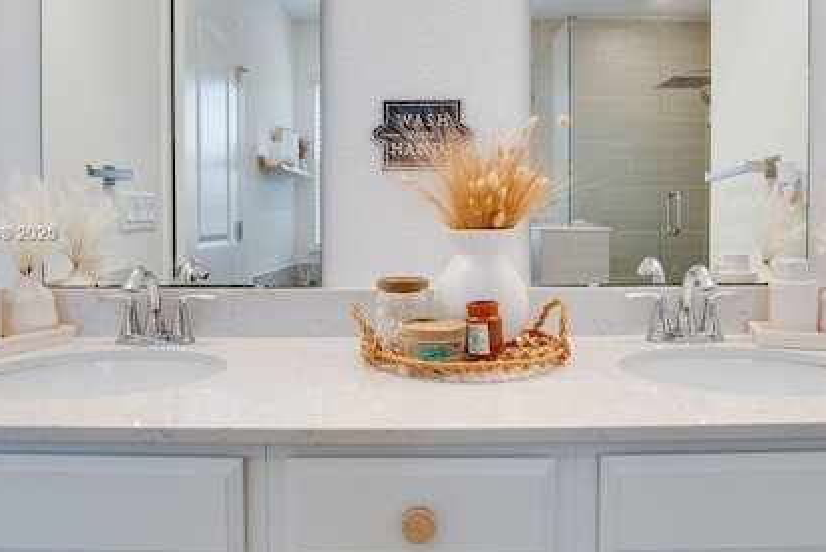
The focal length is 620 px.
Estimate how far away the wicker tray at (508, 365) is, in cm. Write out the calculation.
Endpoints: (359, 344), (569, 339)
Actual size ≈ 34.2 cm
Size in the image = sqrt((569 - 359)^2 + (344 - 339)^2) = 210 px
Depth = focal length * actual size / size in the image = 620 * 34.2 / 210 = 101.0 cm
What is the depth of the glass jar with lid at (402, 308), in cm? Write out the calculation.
Endpoints: (394, 275), (394, 346)
Actual size ≈ 12.7 cm
Size in the image = 346 - 275 = 71 px
Depth = focal length * actual size / size in the image = 620 * 12.7 / 71 = 110.9 cm
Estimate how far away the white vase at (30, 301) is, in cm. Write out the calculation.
Endpoints: (31, 274), (31, 332)
Actual size ≈ 11.3 cm
Size in the image = 332 - 274 = 58 px
Depth = focal length * actual size / size in the image = 620 * 11.3 / 58 = 120.8 cm
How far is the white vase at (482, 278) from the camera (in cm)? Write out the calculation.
Endpoints: (507, 229), (507, 339)
Actual size ≈ 19.7 cm
Size in the image = 339 - 229 = 110 px
Depth = focal length * actual size / size in the image = 620 * 19.7 / 110 = 111.0 cm
